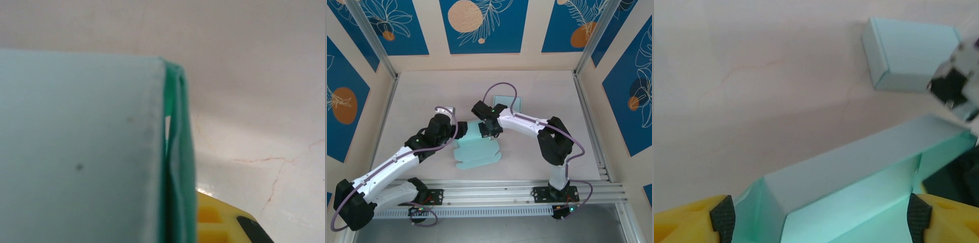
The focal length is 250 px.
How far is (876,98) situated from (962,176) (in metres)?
0.195

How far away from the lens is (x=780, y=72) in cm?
33.4

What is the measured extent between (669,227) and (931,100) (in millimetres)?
374

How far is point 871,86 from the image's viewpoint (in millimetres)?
357

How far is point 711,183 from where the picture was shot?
25.4 centimetres

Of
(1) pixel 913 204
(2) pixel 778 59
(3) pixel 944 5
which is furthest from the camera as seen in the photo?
(3) pixel 944 5

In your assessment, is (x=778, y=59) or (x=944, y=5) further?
(x=944, y=5)

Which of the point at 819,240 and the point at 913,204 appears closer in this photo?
the point at 913,204

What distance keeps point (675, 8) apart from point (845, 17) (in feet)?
0.856

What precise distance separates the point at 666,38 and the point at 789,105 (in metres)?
0.187

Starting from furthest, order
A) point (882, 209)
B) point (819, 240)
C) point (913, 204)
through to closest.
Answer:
1. point (882, 209)
2. point (819, 240)
3. point (913, 204)

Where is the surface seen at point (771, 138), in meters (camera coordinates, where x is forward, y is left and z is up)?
(0.289, 0.052, -0.020)

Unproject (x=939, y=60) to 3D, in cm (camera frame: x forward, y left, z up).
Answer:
(35.1, -17.8, 8.8)

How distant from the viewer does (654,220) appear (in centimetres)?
7.2

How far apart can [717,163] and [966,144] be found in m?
0.234

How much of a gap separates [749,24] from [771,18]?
0.121ft

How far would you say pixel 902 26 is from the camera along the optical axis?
14.43 inches

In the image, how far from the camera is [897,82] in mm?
343

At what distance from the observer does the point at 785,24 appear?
375mm

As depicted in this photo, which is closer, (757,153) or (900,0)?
(757,153)

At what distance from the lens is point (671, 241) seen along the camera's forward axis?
6.2 centimetres

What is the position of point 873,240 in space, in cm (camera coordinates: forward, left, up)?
(24.9, -5.7, -12.0)

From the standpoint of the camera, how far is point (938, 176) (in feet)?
0.600
